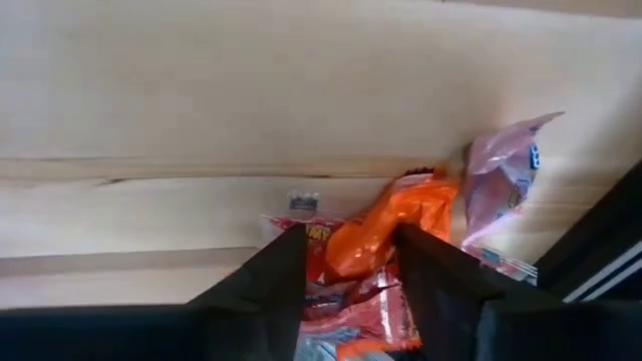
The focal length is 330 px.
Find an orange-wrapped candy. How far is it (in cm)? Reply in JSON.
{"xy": [413, 202], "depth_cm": 10.0}
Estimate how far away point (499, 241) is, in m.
0.147
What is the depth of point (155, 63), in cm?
7.1
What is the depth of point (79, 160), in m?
0.086
